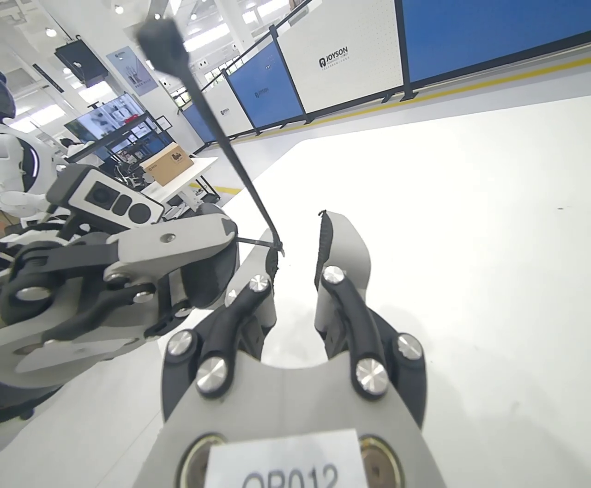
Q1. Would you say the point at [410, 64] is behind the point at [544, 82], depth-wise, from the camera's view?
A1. Yes.

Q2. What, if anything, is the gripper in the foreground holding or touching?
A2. A thin black rod-like object with a thicker dark end appears at the gripper's left finger, although it is not clear whether it is firmly held.

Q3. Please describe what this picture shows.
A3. The picture shows a grey and black robotic gripper above a white surface, with another robotic arm at the left and a bright indoor hall with blue and white partition panels in the background.

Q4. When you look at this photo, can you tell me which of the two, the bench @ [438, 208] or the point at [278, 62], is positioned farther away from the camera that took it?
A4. Between the bench @ [438, 208] and the point at [278, 62], the more distant from the lens is the point at [278, 62].

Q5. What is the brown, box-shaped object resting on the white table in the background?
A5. It is a cardboard box.

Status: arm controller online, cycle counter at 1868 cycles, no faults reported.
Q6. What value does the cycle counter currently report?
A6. The cycle counter reports 1868 cycles.

